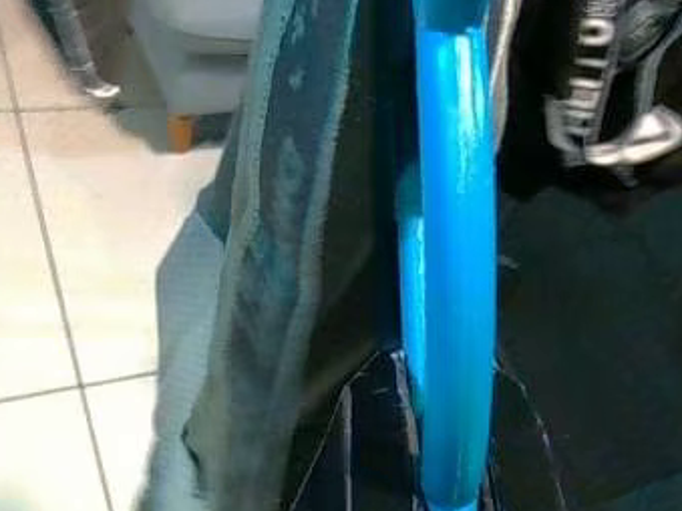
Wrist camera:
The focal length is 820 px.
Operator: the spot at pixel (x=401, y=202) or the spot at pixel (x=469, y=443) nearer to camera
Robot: the spot at pixel (x=469, y=443)
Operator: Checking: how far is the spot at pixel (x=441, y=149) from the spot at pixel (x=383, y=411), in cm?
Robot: roughly 3.0 cm
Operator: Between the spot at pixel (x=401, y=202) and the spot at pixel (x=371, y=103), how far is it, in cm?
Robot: roughly 1.2 cm
